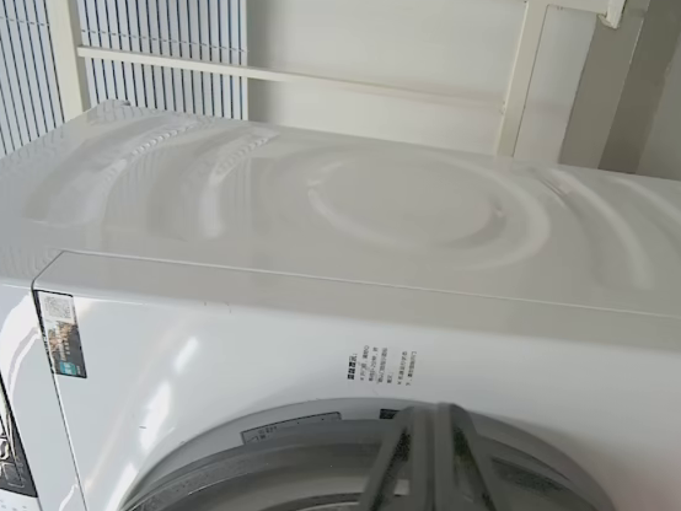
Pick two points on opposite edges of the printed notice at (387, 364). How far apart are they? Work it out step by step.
Physical size ≈ 4.9 cm
Edge pixels: (347, 362), (417, 367)
Apparent size = √((417 - 347)² + (367 - 362)²) = 70 px
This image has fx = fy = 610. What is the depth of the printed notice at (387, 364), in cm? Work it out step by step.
Depth = focal length · physical size / apparent size = 610 · 4.9 / 70 = 42.7 cm
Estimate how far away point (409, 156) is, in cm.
71.0
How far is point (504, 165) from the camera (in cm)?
73.1
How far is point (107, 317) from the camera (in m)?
0.405
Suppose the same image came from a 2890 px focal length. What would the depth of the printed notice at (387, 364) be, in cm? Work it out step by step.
Depth = focal length · physical size / apparent size = 2890 · 4.9 / 70 = 202.3 cm
